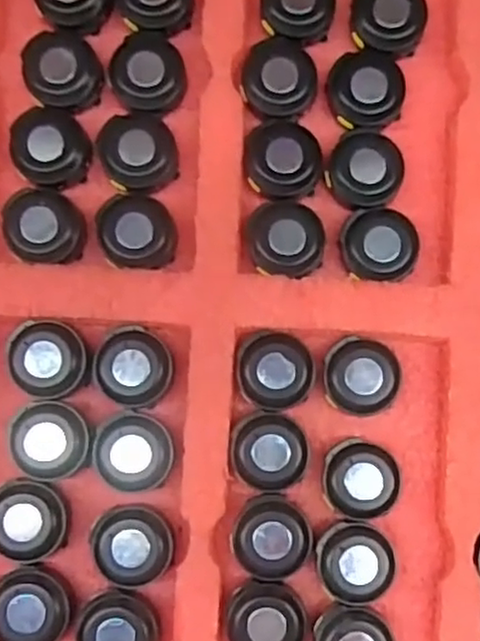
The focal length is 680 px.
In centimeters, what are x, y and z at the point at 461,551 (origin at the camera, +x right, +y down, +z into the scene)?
(8.3, 8.6, 24.5)

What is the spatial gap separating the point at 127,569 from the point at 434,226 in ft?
0.584

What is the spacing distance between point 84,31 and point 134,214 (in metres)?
0.079

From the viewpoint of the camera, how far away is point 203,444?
252 mm

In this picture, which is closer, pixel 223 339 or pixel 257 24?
pixel 223 339

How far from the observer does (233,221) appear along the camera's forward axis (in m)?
0.264

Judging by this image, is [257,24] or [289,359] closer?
[289,359]

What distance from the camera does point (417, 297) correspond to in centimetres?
25.8

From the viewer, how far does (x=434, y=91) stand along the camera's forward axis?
28.0 centimetres

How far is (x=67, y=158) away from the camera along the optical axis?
0.889ft

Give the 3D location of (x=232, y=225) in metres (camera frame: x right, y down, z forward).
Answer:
(-0.002, -0.036, 0.264)

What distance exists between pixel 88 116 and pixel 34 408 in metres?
0.116

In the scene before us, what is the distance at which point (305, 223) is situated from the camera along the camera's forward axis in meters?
0.264

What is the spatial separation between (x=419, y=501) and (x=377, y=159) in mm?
134

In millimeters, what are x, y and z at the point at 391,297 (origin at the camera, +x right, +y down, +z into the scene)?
(58, -8, 259)

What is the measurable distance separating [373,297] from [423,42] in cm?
10.9

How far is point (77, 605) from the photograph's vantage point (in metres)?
0.252

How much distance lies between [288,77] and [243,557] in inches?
7.24

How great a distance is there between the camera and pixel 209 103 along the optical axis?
0.885 feet

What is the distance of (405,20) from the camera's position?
0.274 m
